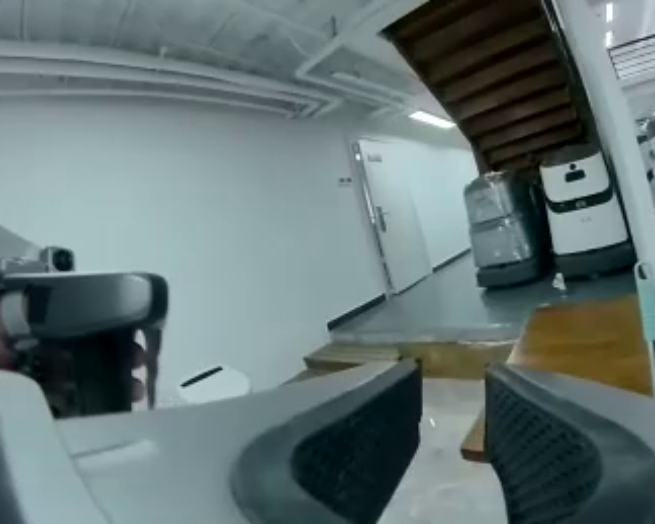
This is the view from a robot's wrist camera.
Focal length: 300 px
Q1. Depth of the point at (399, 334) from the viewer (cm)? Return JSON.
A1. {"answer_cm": 235.5}

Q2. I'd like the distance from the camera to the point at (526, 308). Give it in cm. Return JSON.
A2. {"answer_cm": 178.9}

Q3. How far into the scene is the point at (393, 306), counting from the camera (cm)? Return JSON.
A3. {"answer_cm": 324.9}

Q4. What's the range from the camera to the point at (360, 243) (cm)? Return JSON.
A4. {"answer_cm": 350.1}

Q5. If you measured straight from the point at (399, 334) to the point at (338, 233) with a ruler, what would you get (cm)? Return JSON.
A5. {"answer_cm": 137.2}

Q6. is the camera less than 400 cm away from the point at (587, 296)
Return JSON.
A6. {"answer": true}

